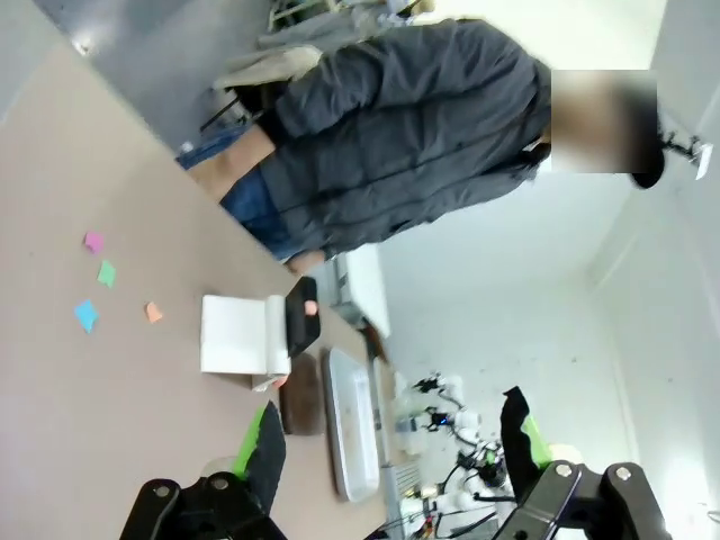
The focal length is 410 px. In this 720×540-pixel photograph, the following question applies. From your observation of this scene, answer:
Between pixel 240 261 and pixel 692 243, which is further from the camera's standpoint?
pixel 692 243

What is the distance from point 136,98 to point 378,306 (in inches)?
54.31

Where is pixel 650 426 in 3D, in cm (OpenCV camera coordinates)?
(240.5, 124.8, 259.9)

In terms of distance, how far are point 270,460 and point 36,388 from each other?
25.3 centimetres

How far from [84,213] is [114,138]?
0.357 ft

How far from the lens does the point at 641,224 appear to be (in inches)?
99.30

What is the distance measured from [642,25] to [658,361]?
241.5 cm

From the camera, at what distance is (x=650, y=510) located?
0.064 meters

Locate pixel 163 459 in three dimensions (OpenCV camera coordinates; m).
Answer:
(-0.203, 0.190, 0.360)

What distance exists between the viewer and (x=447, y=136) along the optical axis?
2.399 ft

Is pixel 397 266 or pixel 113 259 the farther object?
pixel 397 266

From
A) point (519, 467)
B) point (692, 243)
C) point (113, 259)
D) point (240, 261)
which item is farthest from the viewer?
point (692, 243)

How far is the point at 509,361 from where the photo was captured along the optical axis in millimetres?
3668

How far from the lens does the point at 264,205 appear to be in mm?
833

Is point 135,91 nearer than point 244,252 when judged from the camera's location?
No

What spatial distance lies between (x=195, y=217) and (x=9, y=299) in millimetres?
320

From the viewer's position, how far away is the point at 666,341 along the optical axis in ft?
7.615

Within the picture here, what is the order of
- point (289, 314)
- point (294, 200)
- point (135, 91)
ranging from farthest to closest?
point (135, 91), point (294, 200), point (289, 314)

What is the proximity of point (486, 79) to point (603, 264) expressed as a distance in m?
3.417

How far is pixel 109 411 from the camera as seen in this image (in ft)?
1.022

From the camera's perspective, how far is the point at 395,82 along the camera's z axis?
2.202 ft

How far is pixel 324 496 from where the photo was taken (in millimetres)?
721

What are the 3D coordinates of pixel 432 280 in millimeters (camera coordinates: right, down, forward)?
(719, 48, 3979)
